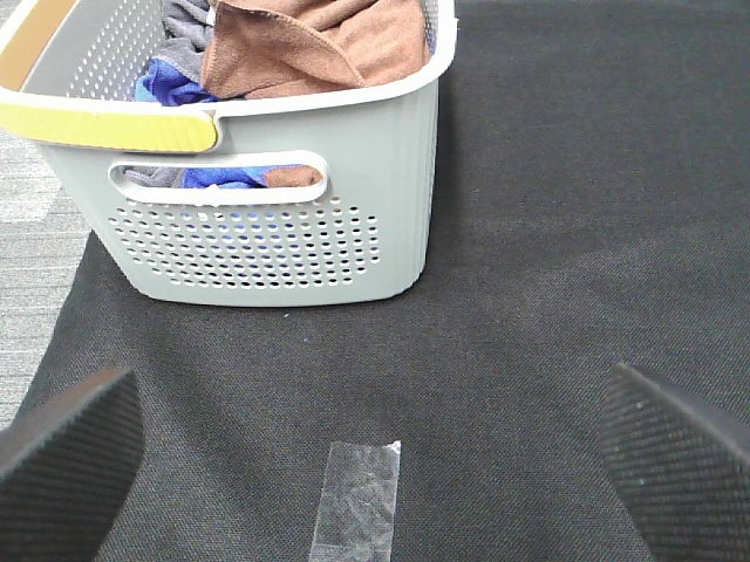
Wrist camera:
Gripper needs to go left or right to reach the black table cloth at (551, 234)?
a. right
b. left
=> a. right
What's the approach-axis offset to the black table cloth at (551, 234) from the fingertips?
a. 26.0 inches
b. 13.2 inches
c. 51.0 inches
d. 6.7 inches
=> b. 13.2 inches
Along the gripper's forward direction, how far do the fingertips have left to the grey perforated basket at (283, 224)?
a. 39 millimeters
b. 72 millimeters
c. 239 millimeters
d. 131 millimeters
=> c. 239 millimeters
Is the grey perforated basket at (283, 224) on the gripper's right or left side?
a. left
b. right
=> a. left
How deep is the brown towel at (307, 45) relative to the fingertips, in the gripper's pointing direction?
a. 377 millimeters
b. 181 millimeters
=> a. 377 millimeters
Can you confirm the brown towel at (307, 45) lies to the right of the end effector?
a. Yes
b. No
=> b. No
